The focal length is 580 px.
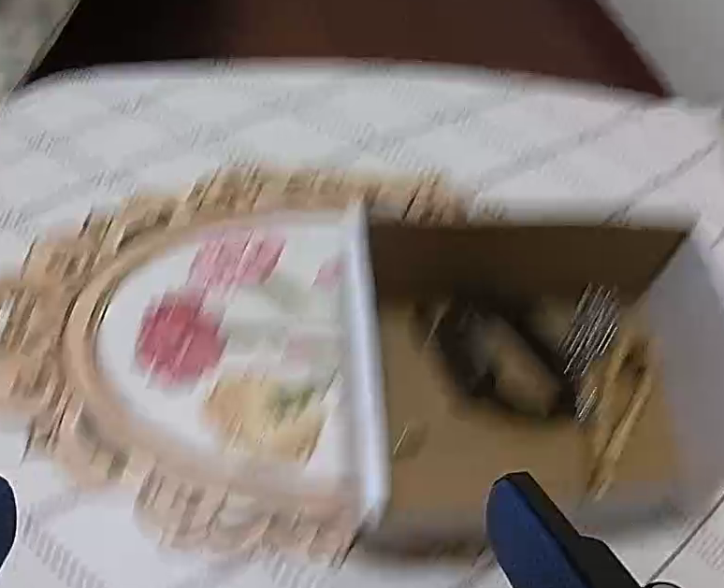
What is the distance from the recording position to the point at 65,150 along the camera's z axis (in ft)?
1.049

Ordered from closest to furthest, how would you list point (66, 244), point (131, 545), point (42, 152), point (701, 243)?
point (131, 545) < point (701, 243) < point (66, 244) < point (42, 152)

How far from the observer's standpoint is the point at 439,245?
245 millimetres

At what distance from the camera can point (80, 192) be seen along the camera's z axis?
0.303 meters

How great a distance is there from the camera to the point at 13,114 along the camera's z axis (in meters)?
0.336

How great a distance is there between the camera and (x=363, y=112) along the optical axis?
361mm

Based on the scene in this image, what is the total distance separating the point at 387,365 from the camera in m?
0.267

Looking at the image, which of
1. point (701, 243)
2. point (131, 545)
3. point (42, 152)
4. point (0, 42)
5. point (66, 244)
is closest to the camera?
point (131, 545)

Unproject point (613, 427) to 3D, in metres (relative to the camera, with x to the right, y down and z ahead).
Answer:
(0.127, 0.064, 0.261)

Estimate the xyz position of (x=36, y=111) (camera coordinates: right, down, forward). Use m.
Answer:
(-0.221, -0.131, 0.338)

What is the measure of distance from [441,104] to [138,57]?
93.9 centimetres

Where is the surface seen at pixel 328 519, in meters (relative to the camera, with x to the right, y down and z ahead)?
(-0.011, 0.094, 0.227)

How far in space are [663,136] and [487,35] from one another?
3.191 feet

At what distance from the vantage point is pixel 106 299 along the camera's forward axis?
0.881 feet

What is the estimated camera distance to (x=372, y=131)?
13.89 inches

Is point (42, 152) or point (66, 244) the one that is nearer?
point (66, 244)

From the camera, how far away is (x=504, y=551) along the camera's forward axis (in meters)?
0.106

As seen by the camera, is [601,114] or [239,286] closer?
[239,286]

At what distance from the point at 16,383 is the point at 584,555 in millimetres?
255

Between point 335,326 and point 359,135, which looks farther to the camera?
point 359,135

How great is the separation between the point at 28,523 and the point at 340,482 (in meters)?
0.139

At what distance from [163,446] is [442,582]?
0.135m

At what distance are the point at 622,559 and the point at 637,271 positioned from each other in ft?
0.464
